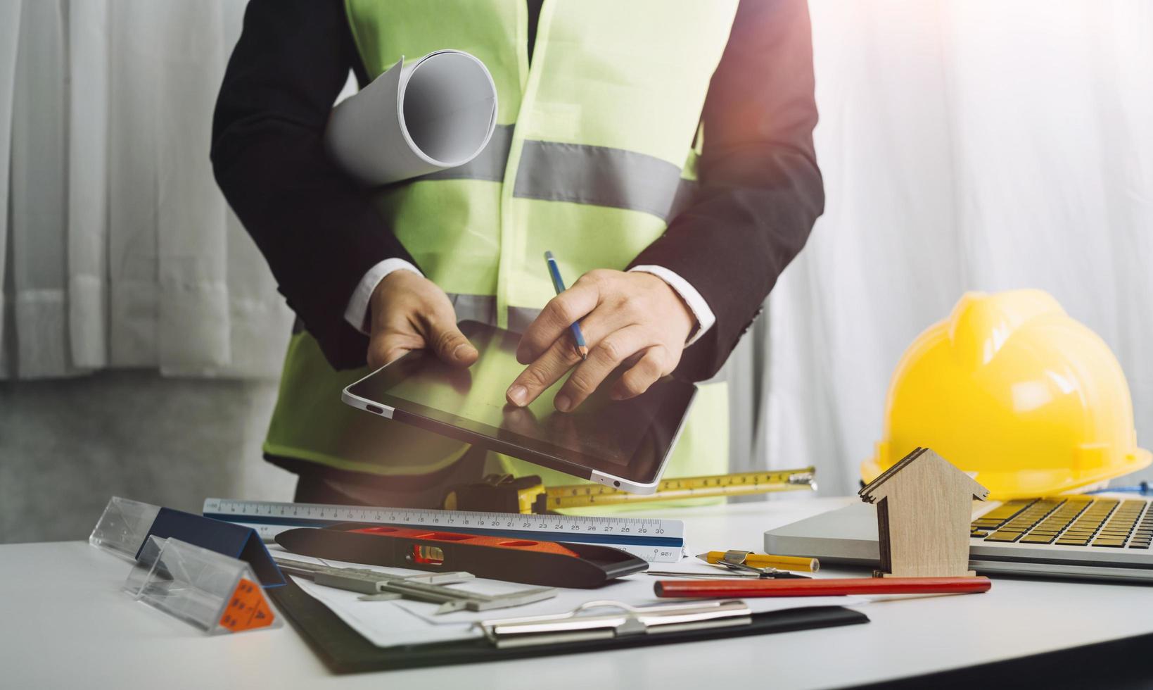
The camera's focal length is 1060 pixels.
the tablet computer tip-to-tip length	250 mm
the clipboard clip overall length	124 mm
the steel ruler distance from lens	715 mm
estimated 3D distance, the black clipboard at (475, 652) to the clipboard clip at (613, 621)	68 mm
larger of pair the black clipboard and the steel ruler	the steel ruler
